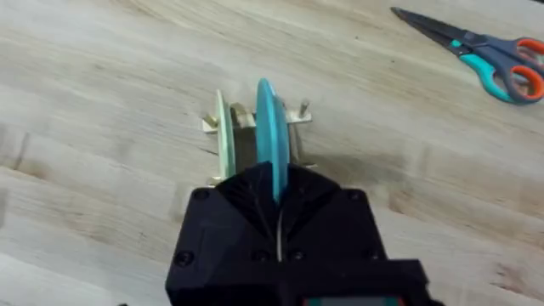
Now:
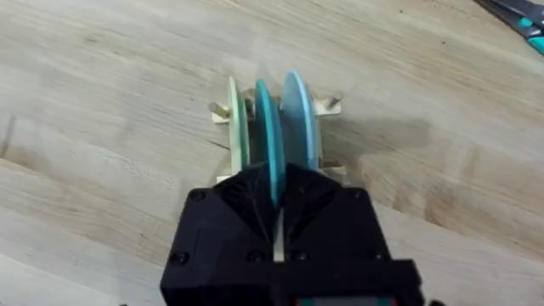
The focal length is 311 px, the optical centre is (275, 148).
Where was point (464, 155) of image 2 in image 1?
[417, 153]
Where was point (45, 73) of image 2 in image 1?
[57, 96]
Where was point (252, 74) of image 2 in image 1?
[235, 91]
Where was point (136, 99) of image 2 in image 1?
[137, 115]
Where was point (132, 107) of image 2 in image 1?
[133, 122]
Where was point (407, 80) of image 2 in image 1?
[365, 92]
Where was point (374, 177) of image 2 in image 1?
[343, 173]
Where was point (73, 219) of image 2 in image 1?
[79, 222]
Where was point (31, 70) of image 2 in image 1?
[46, 94]
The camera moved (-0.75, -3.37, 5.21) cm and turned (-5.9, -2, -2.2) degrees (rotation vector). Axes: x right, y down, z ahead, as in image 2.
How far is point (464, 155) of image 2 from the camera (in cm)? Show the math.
Match in image 1: (417, 153)
Lens distortion: small
Corrected for the turn = (417, 153) rotated by (5.9, 2, 2.2) degrees = (431, 127)
Shift in x = 431 - 464 = -33 px
Pixels from centre = 431 - 275 = 156 px
Depth = (focal length * move right - pixels from centre * move ahead) / shift = (311 * (-0.75) - 156 * 5.21) / (-33) = (-233.25 - 812.76) / (-33) = -1046.01 / (-33) = 31.7 cm
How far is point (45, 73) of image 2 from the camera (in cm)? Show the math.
Match in image 1: (57, 96)
Lens distortion: small
Corrected for the turn = (57, 96) rotated by (5.9, 2, 2.2) degrees = (71, 56)
Shift in x = 71 - 45 = 26 px
Pixels from centre = 71 - 275 = -204 px
Depth = (focal length * move right - pixels from centre * move ahead) / shift = (311 * (-0.75) - (-204) * 5.21) / 26 = (-233.25 - (-1062.84)) / 26 = 829.59 / 26 = 31.9 cm
